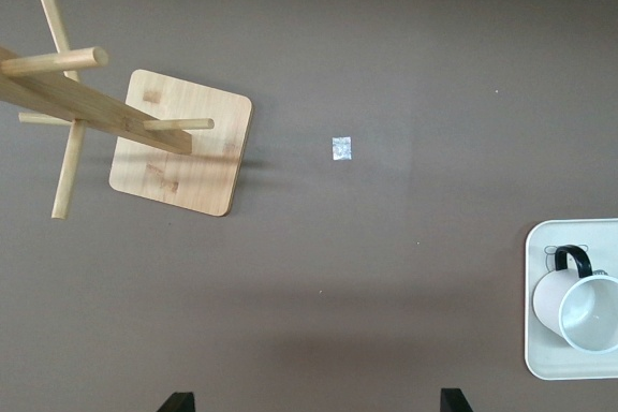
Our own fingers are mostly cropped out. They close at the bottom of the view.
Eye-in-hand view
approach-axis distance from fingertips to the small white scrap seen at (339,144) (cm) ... 39.9
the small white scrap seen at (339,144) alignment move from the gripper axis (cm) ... 0.0 right, 15.8 up
